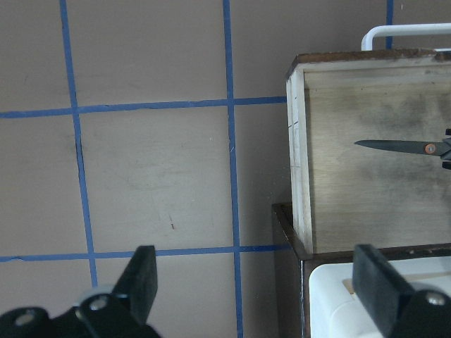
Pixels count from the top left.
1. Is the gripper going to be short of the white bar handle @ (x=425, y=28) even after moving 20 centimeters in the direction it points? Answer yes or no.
Yes.
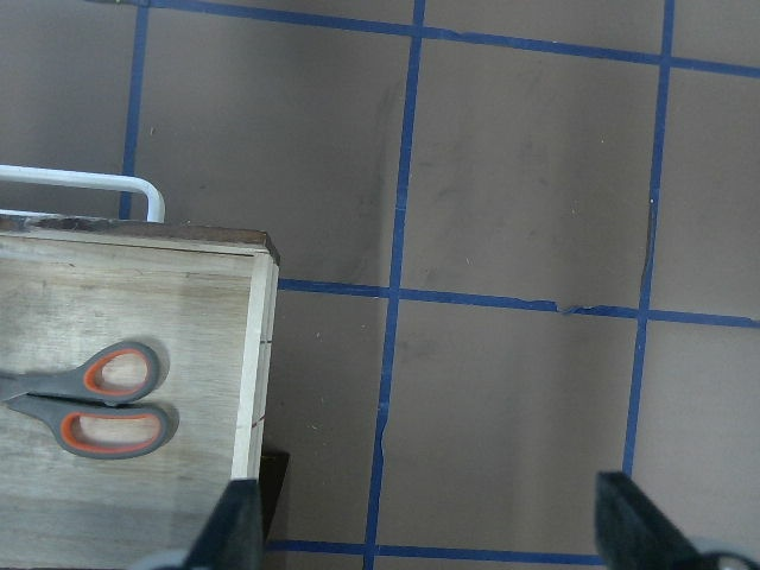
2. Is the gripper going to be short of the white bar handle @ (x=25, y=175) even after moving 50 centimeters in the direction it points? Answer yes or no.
No.
